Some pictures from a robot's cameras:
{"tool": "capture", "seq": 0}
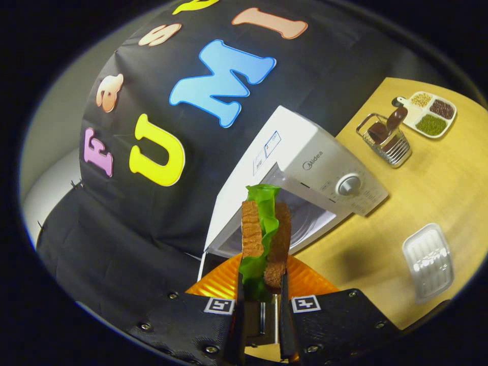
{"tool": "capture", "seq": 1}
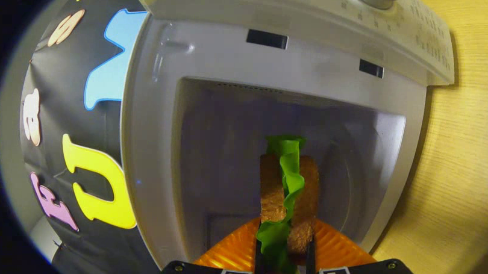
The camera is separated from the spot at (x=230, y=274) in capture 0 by 0.10 m.
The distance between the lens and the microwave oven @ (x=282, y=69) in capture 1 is 0.10 m.
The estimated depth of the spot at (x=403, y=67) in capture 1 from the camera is 0.10 m.
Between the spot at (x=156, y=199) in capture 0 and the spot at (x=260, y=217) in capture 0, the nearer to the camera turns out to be the spot at (x=260, y=217) in capture 0.
